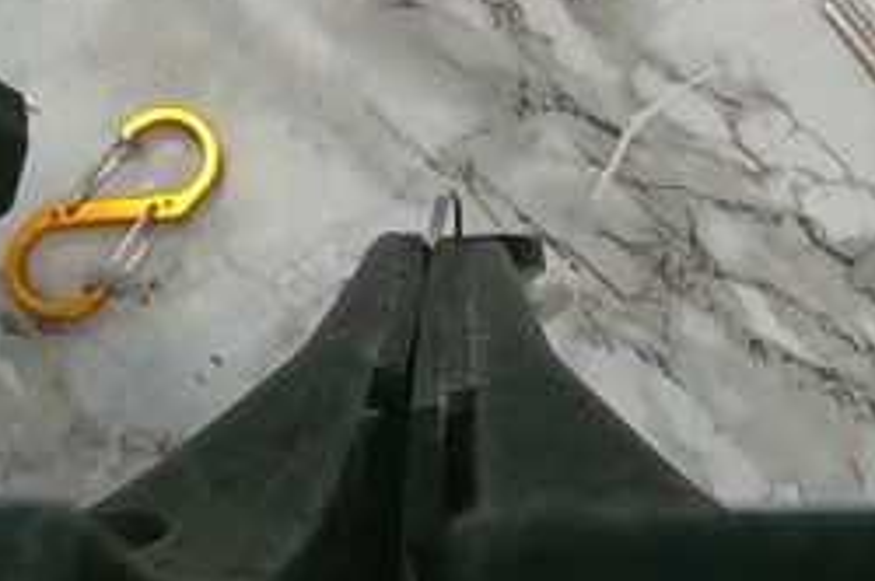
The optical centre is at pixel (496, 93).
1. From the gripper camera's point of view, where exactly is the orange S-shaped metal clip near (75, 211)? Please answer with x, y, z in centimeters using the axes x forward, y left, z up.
27.6, 8.5, -2.4
